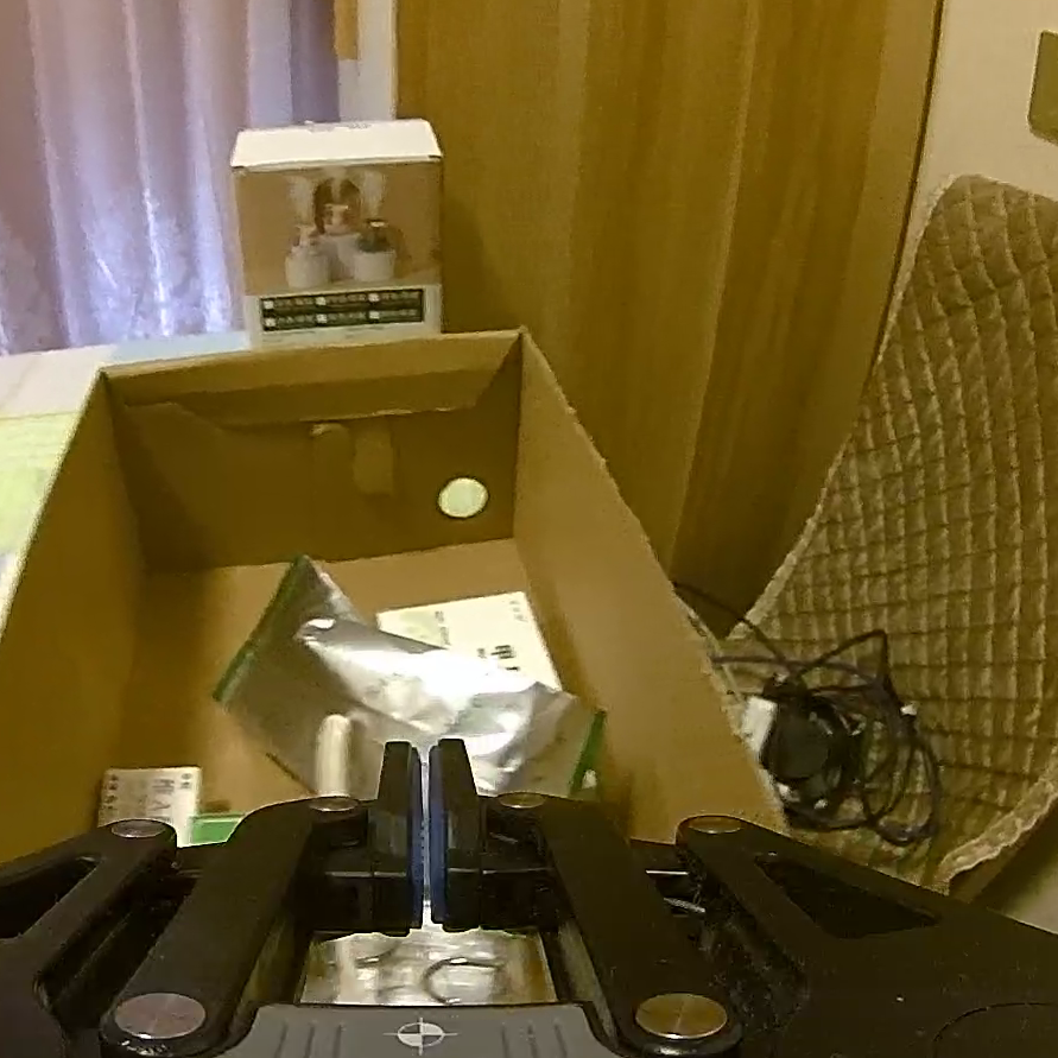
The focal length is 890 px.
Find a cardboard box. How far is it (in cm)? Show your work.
Pixel: (339, 204)
Edges: (238, 237), (438, 228)
Span in pixels = sqrt((438 - 238)^2 + (237 - 228)^2) = 200 px
Actual span ≈ 12.7 cm
Distance from the camera = focal length * actual span / span in pixels = 890 * 12.7 / 200 = 56.5 cm
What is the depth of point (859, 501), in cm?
75.5
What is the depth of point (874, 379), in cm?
72.0
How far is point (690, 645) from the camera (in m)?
0.250
